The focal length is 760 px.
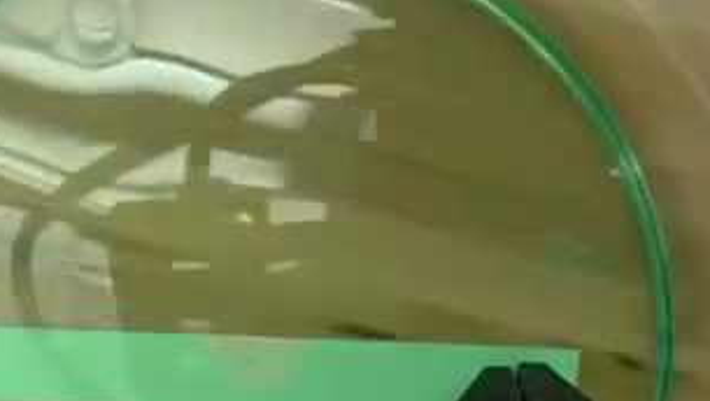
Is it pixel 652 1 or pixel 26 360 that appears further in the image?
pixel 26 360

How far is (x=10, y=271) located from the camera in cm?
11.5

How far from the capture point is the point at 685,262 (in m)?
0.100

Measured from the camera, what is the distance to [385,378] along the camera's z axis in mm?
109

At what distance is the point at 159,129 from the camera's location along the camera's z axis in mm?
108

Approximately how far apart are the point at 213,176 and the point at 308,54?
0.021 metres

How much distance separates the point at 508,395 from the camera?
3.59 inches

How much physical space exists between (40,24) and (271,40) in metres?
0.030

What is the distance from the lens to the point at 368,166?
0.106 meters

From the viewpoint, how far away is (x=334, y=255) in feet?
0.355

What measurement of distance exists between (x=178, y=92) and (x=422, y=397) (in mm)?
55

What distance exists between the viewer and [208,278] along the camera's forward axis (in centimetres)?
11.0

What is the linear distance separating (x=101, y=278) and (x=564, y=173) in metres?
0.067

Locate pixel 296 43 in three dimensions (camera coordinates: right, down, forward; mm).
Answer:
(-7, -21, 104)

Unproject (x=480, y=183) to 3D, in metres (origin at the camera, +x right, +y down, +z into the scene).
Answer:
(0.018, -0.002, 0.104)

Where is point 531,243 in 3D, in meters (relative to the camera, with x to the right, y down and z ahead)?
(0.025, 0.006, 0.104)

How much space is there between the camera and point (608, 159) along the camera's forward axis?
0.100 metres

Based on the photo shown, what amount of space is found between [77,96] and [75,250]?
0.84 inches

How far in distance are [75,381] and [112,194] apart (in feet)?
0.095
